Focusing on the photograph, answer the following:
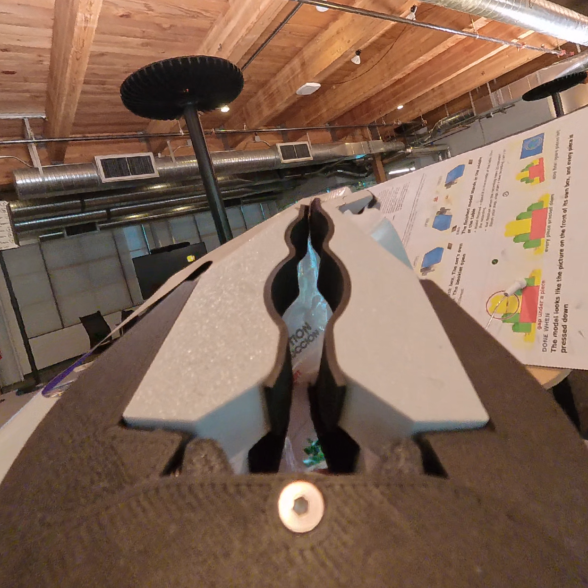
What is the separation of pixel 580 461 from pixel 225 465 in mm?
54

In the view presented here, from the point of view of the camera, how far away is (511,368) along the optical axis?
75 millimetres

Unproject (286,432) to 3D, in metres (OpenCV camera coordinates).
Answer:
(-0.002, 0.046, 0.139)

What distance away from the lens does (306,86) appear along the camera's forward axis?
13.898ft

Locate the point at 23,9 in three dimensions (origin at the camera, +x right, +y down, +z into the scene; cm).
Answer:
(-197.1, -208.8, 258.3)

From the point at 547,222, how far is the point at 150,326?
0.389m

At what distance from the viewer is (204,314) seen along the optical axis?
0.086 metres

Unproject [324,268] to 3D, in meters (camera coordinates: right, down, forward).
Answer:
(0.009, -0.008, 0.103)

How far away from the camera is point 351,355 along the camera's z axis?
0.077 metres

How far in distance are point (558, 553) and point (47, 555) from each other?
0.199ft

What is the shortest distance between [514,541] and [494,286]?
358 mm

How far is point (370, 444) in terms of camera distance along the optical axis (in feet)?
0.254

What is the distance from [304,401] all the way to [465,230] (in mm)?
357

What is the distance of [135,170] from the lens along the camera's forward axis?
15.461ft

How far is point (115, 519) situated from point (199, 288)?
50 millimetres

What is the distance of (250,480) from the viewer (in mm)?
56

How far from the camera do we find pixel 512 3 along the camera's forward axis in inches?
107.01

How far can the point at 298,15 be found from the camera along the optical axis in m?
3.442
